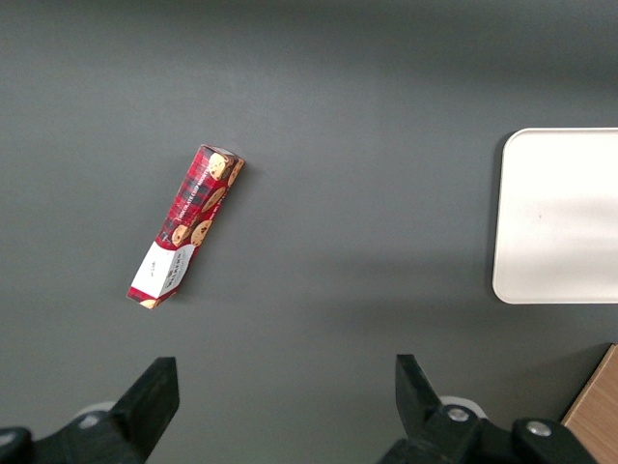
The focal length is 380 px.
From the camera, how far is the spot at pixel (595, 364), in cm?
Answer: Around 58.1 cm.
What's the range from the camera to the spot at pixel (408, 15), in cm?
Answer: 48.4 cm.
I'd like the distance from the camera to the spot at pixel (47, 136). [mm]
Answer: I'd say 505 mm.
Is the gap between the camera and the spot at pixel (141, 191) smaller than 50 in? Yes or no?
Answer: yes
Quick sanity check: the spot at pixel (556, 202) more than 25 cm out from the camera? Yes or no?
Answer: yes
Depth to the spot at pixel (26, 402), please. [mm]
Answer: The spot at pixel (26, 402) sits about 580 mm away.
